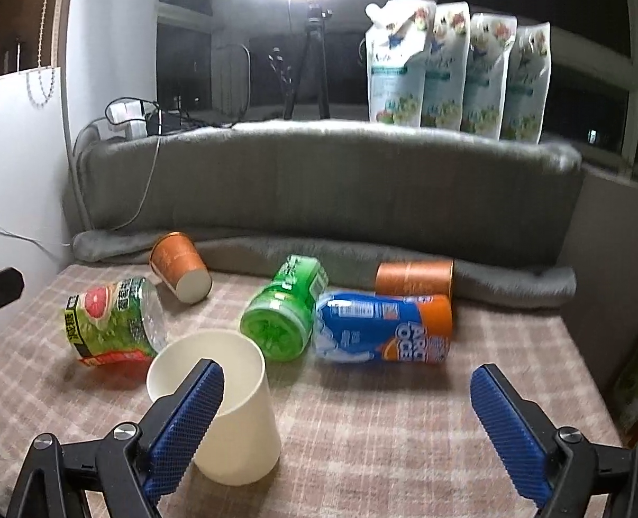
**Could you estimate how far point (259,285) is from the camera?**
approximately 427 mm

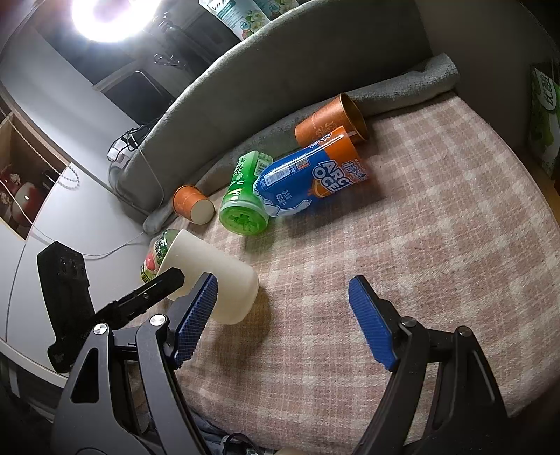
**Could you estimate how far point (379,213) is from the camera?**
approximately 199 mm

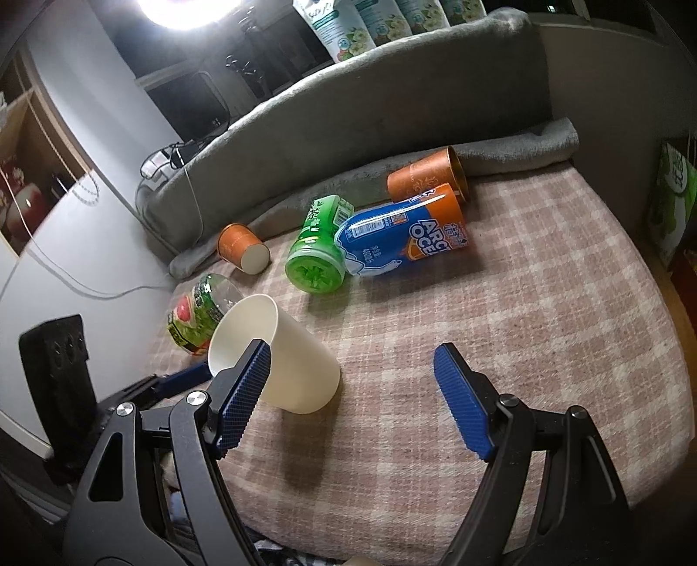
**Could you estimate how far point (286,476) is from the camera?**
approximately 182 mm

